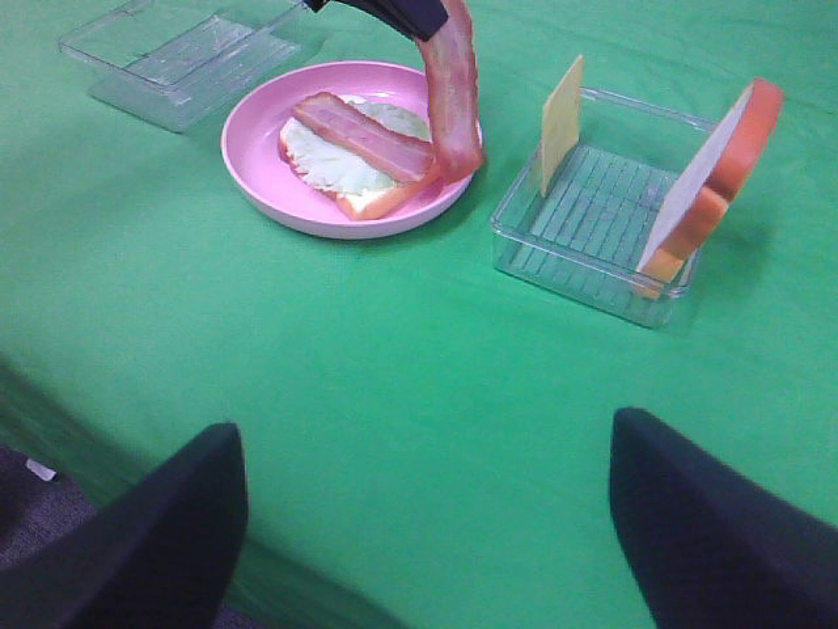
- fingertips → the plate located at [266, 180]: 0.429 meters
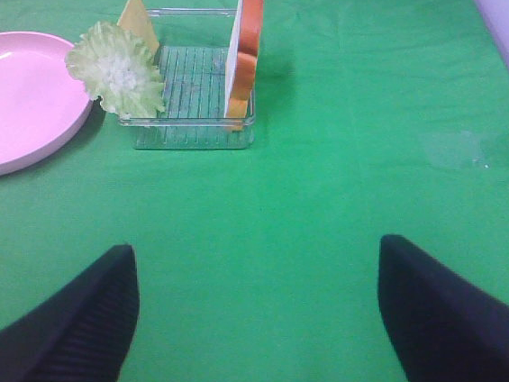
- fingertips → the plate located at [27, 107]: 0.438 meters
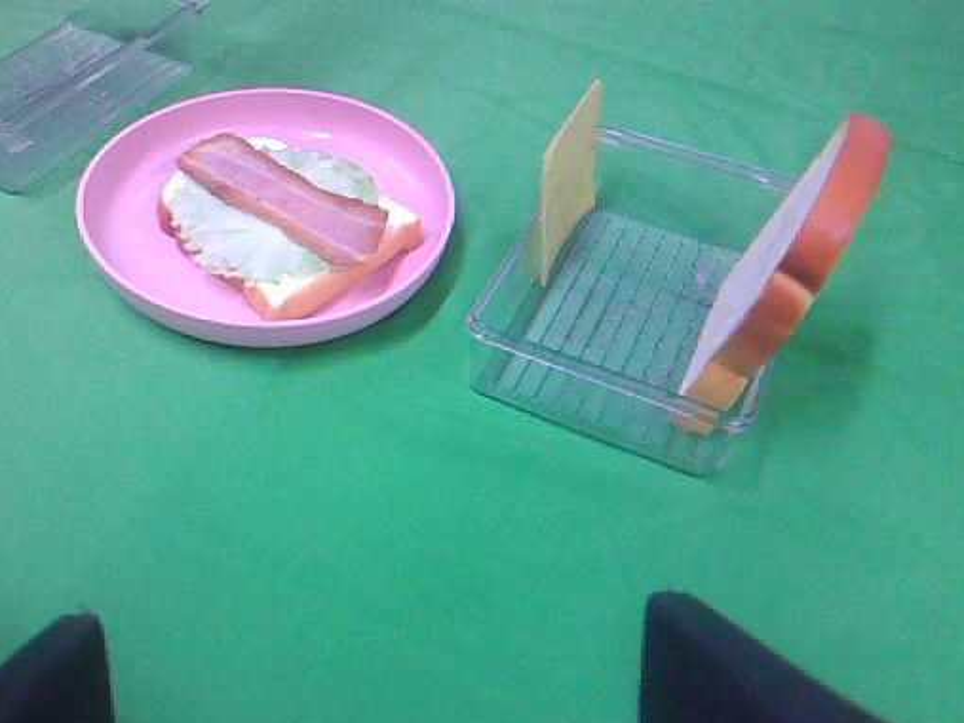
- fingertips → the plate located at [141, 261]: 0.429 meters
